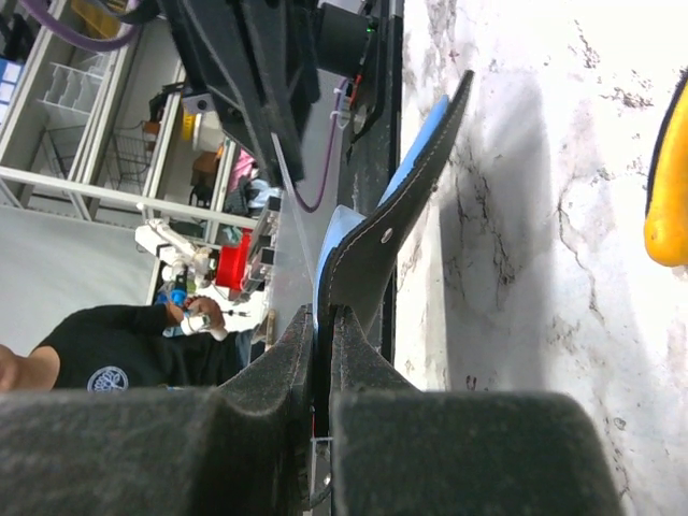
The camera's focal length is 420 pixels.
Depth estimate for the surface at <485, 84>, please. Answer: The camera is 240 mm from the surface at <485, 84>.
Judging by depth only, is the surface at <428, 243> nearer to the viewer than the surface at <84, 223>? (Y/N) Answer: Y
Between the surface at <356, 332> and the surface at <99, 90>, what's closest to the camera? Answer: The surface at <356, 332> sits closer.
